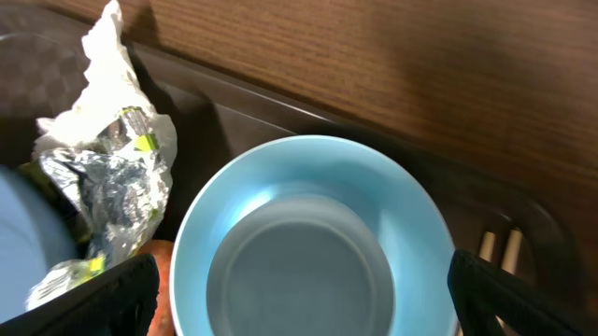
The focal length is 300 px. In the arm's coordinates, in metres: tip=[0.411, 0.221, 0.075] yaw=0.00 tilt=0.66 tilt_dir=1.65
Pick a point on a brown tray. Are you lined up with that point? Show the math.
Brown tray: at (231, 116)
Going straight down, the gripper lands at: (304, 260)
Offset right in the picture ≈ -0.046 m
Offset up in the picture ≈ 0.086 m
Picture right, in the arm's axes = (cos(yaw), sin(yaw)) = (cos(0.00), sin(0.00)) = (1.000, 0.000)
Picture up, in the arm's axes = (-sin(yaw), cos(yaw)) = (0.000, 1.000)
Move = offset right × picture right + offset up × picture up = -0.046 × (1.000, 0.000) + 0.086 × (0.000, 1.000) = (-0.046, 0.086) m
New position = tip + move = (0.411, 0.221) + (-0.046, 0.086) = (0.365, 0.307) m
Distance to move = √((-0.046)² + 0.086²) = 0.098 m
Lined up (within 0.02 m)? 0.098 ≥ 0.02, so no
